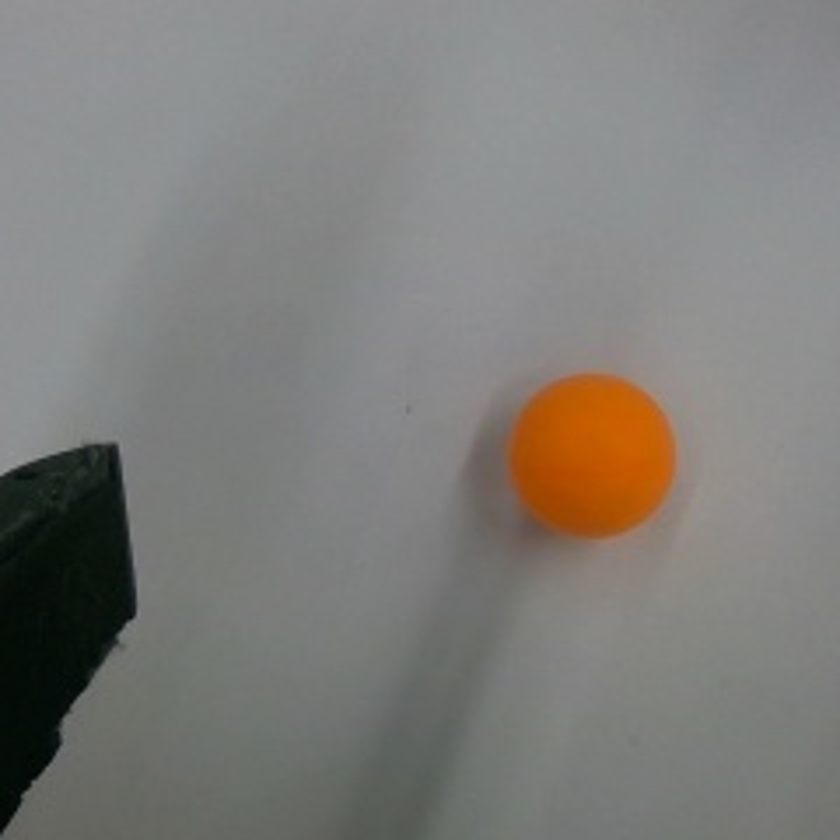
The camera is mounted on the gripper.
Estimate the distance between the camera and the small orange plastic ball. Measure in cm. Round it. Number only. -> 18
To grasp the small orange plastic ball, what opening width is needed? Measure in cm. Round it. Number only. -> 4
